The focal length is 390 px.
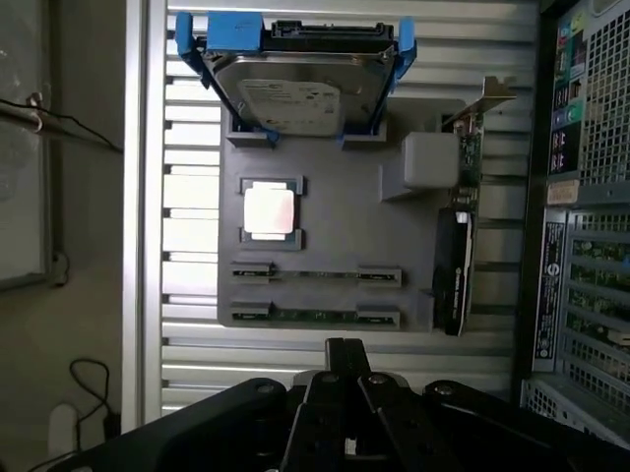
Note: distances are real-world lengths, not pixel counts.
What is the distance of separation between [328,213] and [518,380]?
228 millimetres

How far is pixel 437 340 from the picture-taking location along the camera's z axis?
35.5 centimetres

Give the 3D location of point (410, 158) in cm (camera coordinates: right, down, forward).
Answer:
(5.1, -4.3, 20.3)

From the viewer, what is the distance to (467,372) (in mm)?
355

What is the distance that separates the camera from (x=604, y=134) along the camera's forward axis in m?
0.264

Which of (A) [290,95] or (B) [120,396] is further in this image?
(B) [120,396]

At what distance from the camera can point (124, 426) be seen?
363 mm

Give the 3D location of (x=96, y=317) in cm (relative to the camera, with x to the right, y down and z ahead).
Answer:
(-70.3, 24.8, 124.4)

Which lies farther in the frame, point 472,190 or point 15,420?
point 15,420

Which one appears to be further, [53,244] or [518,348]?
[53,244]

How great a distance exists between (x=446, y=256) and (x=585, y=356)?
14.1 centimetres

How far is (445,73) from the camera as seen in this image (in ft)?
1.123

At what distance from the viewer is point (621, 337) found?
10.33 inches

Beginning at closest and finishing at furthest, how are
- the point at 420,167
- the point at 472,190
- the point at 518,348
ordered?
the point at 420,167 → the point at 472,190 → the point at 518,348

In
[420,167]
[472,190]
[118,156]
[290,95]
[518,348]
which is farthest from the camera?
[118,156]

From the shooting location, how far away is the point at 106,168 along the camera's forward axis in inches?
47.95

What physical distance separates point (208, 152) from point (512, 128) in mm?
274

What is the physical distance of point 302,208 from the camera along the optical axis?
0.342 meters

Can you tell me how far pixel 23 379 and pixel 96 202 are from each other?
0.642 m

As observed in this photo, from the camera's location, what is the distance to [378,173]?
13.37 inches

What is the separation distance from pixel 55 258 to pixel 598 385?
4.507 ft

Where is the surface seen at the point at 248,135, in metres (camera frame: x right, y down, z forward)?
(-0.051, -0.083, 0.303)

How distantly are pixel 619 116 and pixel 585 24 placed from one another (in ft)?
0.296
